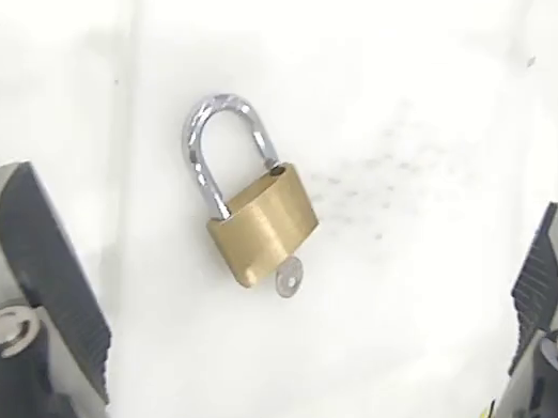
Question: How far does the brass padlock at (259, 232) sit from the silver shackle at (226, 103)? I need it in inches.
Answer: 2.1 inches

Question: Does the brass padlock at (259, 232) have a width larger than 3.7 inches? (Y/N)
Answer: N

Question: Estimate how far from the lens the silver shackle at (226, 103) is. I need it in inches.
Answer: 7.9 inches

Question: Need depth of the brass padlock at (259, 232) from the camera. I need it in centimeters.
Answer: 20.8 centimeters

